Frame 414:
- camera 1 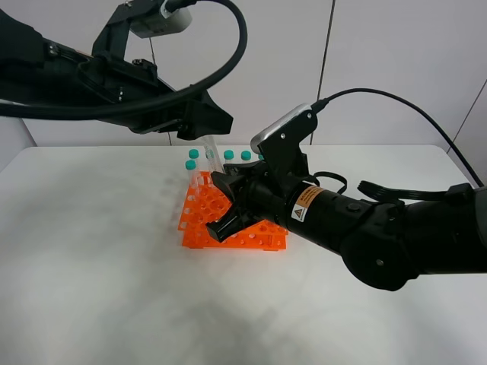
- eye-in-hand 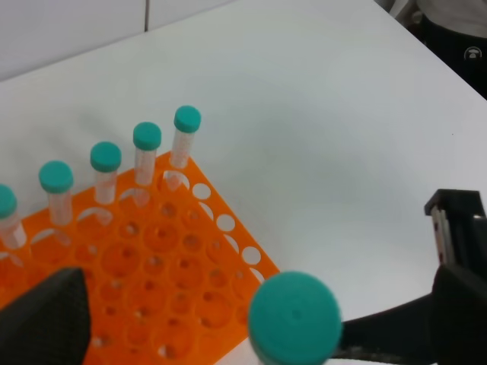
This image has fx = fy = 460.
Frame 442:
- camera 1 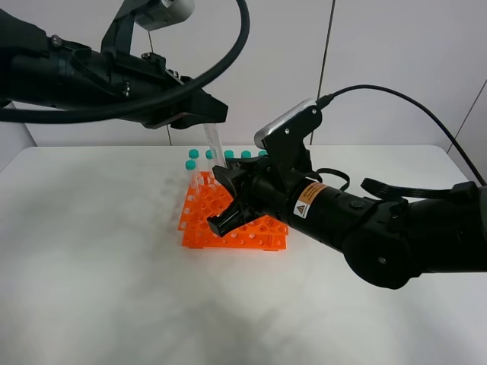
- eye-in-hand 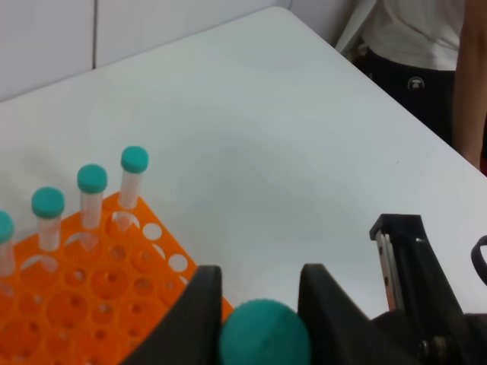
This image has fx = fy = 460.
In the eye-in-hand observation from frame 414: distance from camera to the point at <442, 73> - 23.1 inches
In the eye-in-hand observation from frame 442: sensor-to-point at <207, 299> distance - 3.9 inches
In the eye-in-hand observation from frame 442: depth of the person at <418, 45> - 34.5 inches
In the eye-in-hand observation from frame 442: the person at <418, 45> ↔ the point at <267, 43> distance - 15.7 inches
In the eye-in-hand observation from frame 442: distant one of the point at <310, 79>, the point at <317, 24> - the point at <317, 24>
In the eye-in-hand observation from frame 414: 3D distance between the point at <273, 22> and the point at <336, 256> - 12.3 inches
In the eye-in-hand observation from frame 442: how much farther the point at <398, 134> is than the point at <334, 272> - 6.0 inches
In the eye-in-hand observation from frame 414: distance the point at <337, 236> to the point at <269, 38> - 10.4 inches
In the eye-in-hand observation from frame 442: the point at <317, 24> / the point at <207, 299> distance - 32.0 inches
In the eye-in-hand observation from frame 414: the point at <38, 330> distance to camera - 3.5 inches
